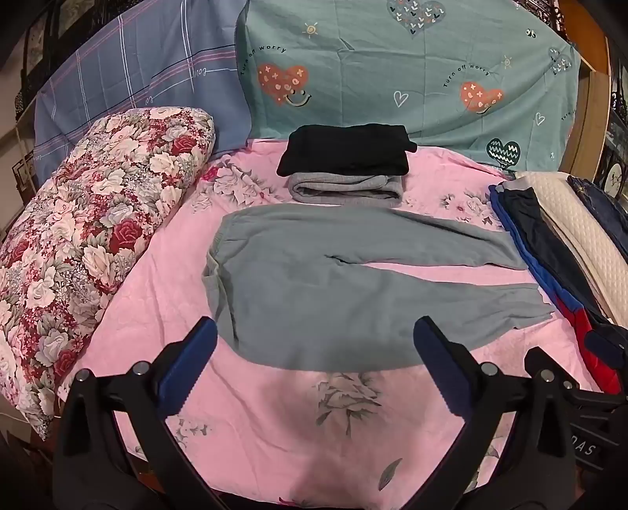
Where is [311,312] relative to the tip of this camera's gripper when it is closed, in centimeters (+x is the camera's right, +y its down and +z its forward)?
(-0.3, 4.9, 19.2)

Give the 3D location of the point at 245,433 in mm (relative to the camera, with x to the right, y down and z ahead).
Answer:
(-73, 195, 196)

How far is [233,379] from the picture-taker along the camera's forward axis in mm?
249

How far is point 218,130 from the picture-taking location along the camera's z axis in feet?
2.047

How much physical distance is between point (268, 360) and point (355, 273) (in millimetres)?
183

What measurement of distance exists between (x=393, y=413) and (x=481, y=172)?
2.383 ft

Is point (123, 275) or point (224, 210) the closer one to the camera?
point (123, 275)

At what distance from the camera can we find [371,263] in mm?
392

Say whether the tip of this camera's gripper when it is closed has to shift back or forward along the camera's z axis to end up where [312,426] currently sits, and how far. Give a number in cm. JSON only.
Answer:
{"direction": "forward", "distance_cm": 7.5}

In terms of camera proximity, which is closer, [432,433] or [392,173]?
[432,433]

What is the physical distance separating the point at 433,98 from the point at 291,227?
0.568 m

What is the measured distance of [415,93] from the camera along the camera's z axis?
1.781 ft

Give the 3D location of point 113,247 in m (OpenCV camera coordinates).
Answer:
(-0.369, -0.006, 0.331)

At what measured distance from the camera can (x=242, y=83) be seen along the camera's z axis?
59.4 centimetres

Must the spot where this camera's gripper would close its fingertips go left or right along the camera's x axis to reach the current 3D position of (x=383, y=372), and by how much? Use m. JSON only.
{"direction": "right", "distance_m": 0.085}

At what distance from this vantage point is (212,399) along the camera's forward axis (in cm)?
22.6

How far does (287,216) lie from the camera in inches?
18.29

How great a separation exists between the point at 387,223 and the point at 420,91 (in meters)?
0.441

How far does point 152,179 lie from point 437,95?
783mm

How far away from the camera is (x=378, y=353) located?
0.275m

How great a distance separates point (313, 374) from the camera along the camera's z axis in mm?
257

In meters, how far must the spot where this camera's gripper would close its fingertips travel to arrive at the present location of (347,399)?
0.169

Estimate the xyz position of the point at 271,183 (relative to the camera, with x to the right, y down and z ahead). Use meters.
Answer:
(-0.101, -0.162, 0.558)

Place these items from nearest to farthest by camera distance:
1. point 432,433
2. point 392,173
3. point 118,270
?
1. point 432,433
2. point 118,270
3. point 392,173

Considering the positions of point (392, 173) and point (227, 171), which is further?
point (227, 171)

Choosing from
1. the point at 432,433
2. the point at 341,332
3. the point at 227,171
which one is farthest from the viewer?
the point at 227,171

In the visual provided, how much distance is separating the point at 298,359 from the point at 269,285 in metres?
0.125
